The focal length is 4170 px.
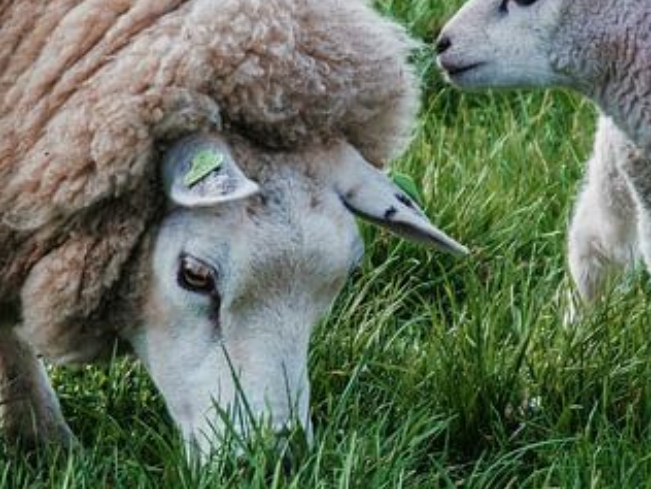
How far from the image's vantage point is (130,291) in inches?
238

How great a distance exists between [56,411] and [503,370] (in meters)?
0.73

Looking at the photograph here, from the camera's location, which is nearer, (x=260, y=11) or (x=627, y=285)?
(x=260, y=11)

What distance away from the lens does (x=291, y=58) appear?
576 cm

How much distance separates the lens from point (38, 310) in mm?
6070

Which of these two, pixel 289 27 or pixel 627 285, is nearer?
pixel 289 27

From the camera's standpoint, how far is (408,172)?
316 inches

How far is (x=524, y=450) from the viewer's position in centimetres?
651

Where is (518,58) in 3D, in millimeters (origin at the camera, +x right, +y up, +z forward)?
(292, 281, 6329)

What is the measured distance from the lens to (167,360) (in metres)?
6.07

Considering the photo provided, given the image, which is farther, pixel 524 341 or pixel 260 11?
pixel 524 341

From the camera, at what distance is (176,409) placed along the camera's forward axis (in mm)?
6104

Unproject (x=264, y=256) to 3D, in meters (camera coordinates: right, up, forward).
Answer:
(-0.09, -0.02, 5.84)

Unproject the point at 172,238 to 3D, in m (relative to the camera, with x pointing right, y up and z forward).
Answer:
(-0.22, 0.01, 5.88)

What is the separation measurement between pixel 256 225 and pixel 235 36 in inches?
12.2

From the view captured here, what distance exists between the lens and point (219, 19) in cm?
567

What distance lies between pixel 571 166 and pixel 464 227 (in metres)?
0.54

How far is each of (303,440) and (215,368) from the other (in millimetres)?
164

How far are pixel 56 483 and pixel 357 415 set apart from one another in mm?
718

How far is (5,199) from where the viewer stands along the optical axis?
587cm

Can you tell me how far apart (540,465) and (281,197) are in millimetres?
865
